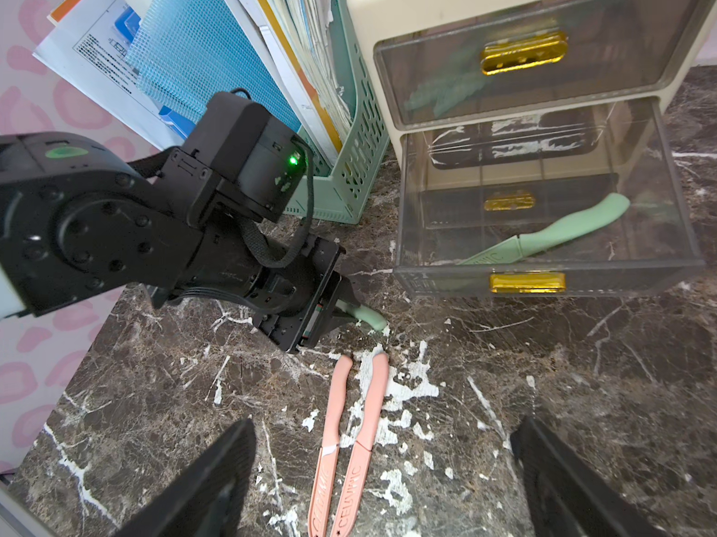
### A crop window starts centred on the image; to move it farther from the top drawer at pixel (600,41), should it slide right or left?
left

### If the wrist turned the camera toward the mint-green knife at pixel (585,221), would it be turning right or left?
right

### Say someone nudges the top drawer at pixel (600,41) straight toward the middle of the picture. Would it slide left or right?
left

